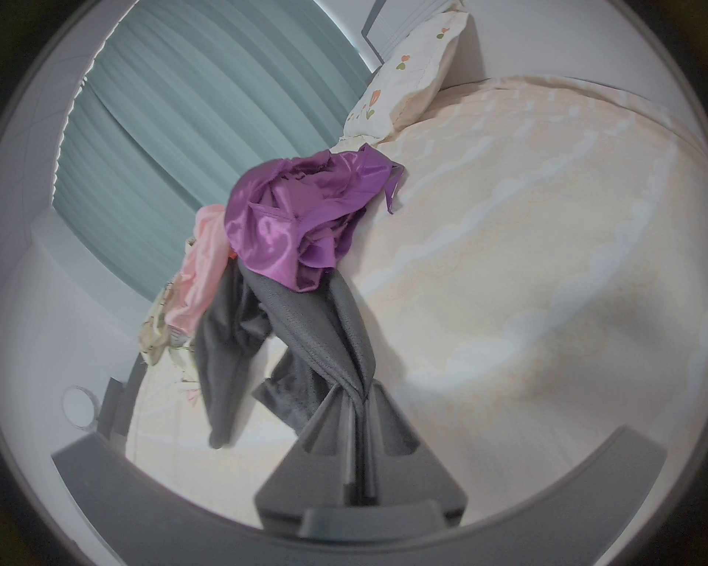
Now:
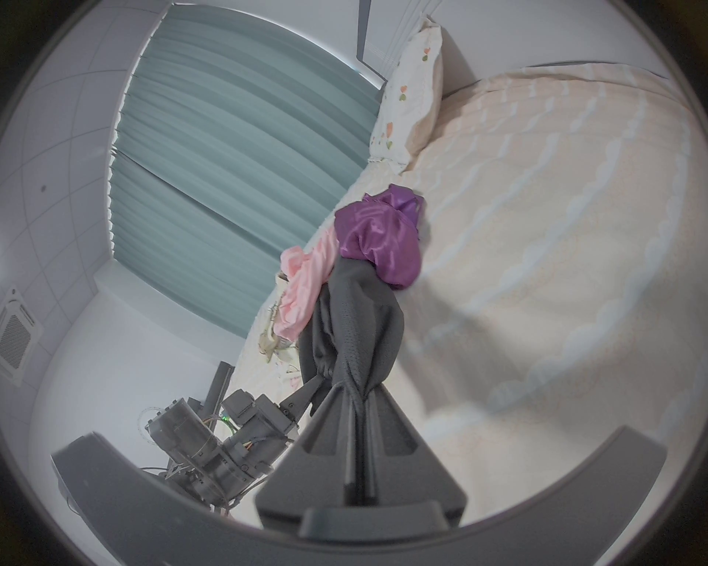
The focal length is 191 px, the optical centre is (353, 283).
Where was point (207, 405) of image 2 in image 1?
[129, 388]
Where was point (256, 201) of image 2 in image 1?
[208, 161]
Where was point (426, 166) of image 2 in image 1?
[411, 137]
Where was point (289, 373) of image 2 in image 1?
[185, 383]
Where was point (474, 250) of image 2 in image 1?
[499, 235]
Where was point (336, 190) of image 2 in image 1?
hidden
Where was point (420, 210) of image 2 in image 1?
[397, 178]
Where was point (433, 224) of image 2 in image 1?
[420, 194]
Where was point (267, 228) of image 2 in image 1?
[213, 194]
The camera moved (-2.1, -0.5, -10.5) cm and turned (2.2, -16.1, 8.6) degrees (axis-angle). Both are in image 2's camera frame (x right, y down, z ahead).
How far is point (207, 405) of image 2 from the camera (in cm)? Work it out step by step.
Match in image 1: (129, 388)
Lens distortion: too large to triangulate
Depth ~ 178.7 cm
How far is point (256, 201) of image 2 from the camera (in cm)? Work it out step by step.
Match in image 1: (208, 161)
Lens distortion: too large to triangulate
Depth ~ 143.6 cm
